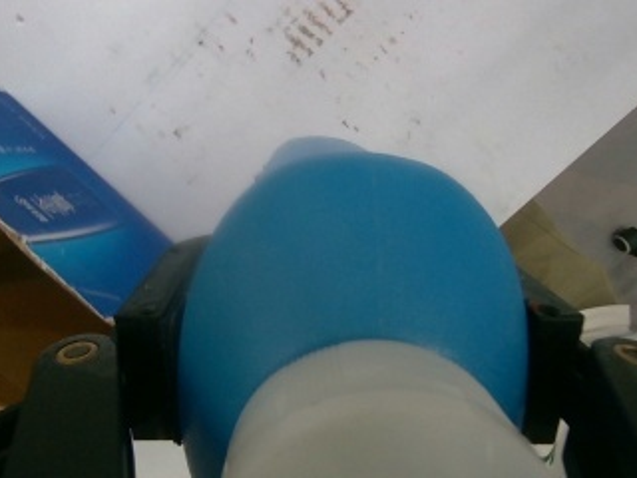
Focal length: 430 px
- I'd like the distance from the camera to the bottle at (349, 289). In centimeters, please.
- Roughly 7.0 cm
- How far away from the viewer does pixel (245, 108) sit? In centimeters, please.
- Roughly 36.3 cm
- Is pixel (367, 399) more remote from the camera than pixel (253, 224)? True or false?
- False
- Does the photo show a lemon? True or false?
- False
